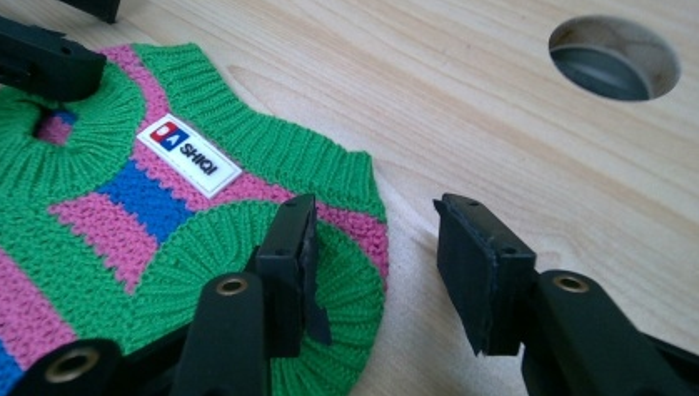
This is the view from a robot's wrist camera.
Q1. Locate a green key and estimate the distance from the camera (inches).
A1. no green key visible

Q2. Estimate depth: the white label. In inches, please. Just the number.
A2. 4.1

